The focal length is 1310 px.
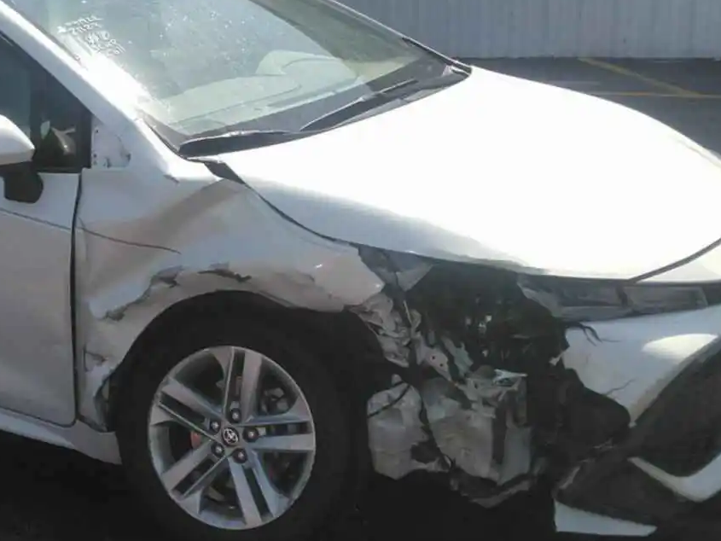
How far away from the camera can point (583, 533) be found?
3.32 metres

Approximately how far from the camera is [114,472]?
4.26 meters

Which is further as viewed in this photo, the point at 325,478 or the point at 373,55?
the point at 373,55

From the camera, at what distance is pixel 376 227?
333 centimetres

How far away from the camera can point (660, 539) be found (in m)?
3.84

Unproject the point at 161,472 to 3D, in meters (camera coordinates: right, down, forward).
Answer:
(-0.56, 0.57, 3.67)

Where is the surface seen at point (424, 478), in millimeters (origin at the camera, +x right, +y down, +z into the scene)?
(167, 549, 3477)

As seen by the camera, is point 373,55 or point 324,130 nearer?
point 324,130

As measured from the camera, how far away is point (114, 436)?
3.77m

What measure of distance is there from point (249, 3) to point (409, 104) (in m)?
0.77

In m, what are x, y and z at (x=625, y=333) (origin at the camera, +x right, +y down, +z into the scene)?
(0.62, 0.15, 3.22)

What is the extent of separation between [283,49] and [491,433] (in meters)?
1.67

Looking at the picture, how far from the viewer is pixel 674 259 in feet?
11.1

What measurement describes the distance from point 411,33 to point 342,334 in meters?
10.7

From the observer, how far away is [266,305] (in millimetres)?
3437

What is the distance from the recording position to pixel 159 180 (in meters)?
3.53

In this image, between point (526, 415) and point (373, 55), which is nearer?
point (526, 415)

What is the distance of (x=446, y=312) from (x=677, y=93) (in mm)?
8291

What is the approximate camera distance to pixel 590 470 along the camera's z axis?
3250mm

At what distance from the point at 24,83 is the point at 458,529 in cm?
184

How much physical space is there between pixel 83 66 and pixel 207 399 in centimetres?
104
